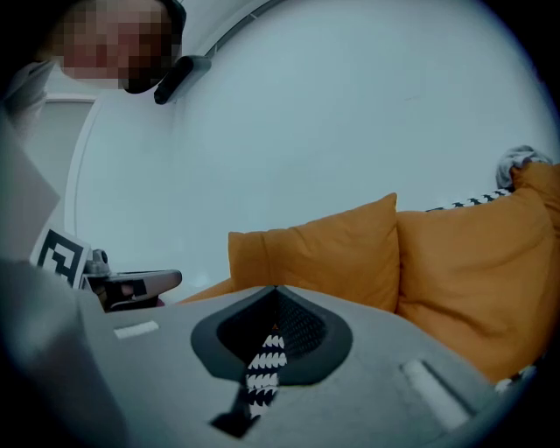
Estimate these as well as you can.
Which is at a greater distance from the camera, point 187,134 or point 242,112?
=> point 187,134
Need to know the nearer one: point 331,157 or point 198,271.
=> point 331,157
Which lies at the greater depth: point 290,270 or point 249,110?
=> point 249,110
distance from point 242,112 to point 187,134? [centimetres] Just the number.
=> 80.5
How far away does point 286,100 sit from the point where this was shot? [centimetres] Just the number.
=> 47.5
